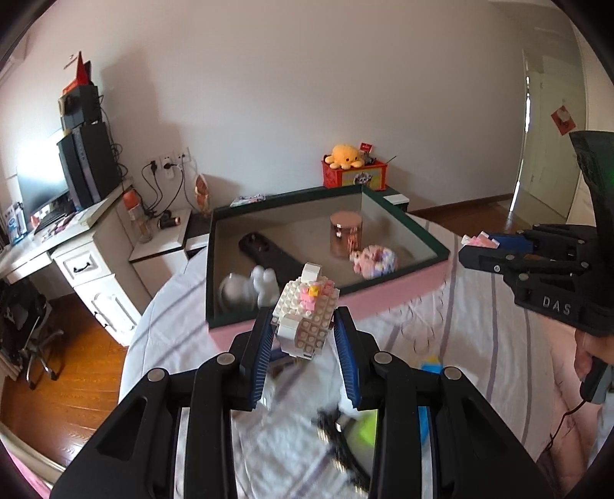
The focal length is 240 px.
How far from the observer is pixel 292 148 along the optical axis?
1233mm

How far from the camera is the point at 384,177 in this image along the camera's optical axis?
4.110ft

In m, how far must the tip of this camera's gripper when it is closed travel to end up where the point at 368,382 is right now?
0.068

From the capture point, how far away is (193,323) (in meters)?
0.258

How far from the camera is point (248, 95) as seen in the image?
1003 millimetres

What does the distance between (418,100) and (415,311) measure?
1.622 meters

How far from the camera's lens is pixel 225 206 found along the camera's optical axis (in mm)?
1301

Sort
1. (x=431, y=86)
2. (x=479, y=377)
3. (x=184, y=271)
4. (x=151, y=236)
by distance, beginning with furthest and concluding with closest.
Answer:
(x=431, y=86)
(x=151, y=236)
(x=184, y=271)
(x=479, y=377)

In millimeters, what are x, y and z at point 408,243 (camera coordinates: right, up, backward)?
(157, 14, -321)

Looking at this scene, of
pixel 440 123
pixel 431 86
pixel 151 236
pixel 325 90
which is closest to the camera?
pixel 151 236

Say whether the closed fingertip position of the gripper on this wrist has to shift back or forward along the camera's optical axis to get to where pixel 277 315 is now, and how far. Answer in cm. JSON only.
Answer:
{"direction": "back", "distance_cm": 2.3}

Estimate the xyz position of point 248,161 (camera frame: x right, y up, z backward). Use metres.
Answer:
(-0.288, 0.500, -1.205)

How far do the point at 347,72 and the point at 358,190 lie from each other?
1118mm

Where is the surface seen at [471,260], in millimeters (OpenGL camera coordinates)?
(131, -6, -148)

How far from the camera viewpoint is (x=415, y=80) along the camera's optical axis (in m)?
1.139

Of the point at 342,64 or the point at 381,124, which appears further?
the point at 381,124

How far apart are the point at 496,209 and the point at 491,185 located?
276 millimetres

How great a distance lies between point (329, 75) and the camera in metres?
1.038

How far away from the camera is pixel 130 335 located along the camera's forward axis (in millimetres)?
937

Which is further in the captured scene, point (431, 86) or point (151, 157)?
point (431, 86)

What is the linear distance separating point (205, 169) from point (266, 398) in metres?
1.231

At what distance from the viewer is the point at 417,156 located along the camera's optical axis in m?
1.478

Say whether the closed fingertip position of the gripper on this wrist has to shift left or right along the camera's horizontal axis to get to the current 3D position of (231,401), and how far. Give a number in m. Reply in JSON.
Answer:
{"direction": "left", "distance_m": 0.022}

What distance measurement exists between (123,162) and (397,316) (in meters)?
1.419

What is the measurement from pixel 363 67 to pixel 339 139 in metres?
0.498

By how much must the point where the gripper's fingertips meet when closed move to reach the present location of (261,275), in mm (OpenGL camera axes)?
(-42, 11, -114)

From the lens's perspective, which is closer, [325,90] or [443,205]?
[325,90]
